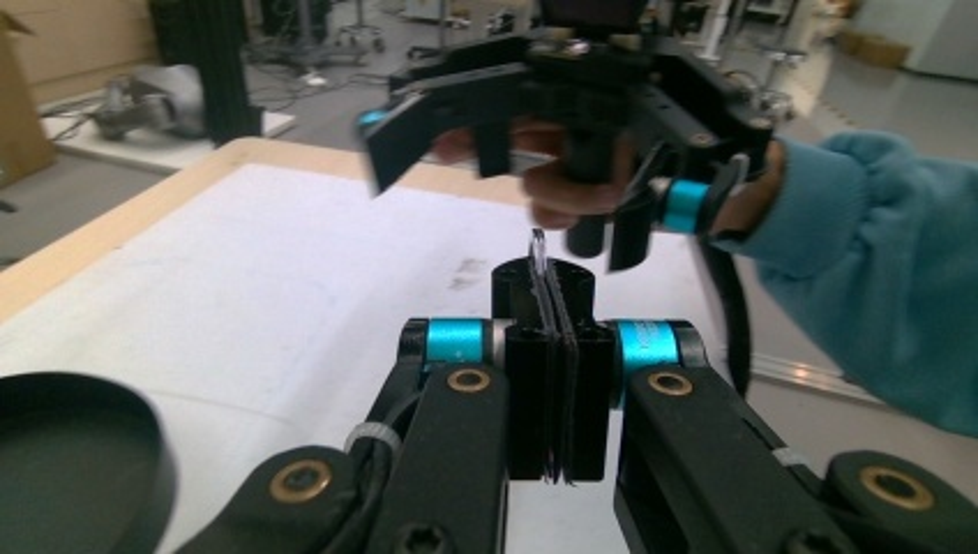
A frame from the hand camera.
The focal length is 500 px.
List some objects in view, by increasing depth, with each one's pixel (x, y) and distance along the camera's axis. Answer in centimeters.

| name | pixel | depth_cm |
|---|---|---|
| black pan | [86, 465] | 26.1 |
| cardboard box | [873, 51] | 405.6 |

